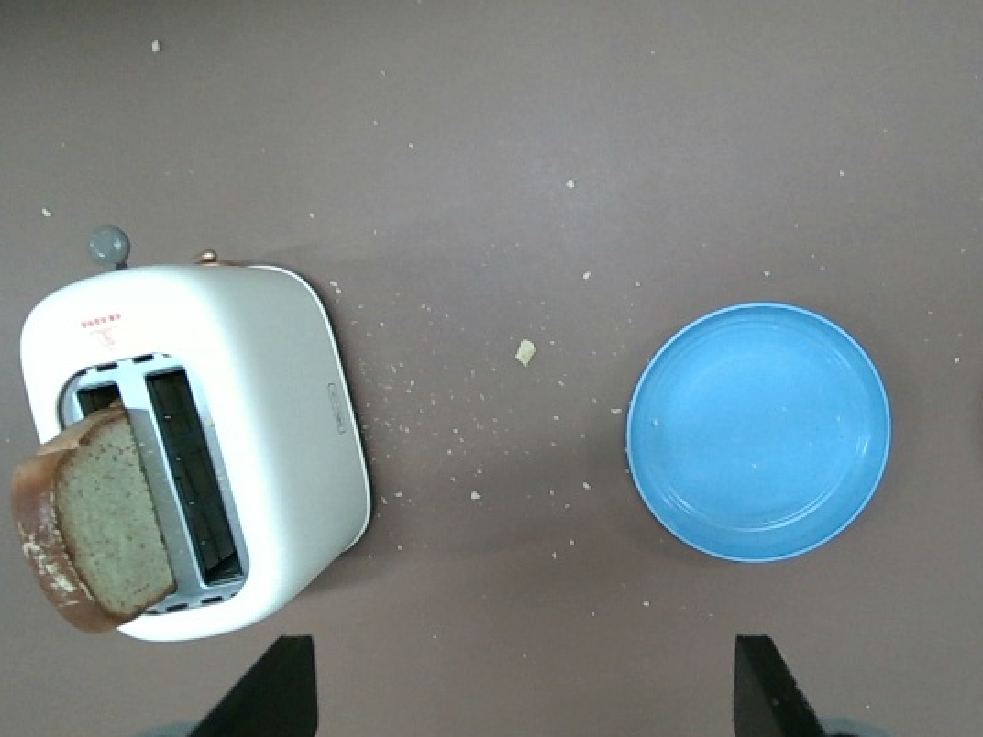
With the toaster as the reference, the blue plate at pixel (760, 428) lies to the right in the picture.
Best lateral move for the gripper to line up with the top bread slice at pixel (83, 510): left.
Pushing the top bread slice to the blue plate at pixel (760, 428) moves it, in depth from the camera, farther
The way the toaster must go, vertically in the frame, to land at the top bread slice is down.
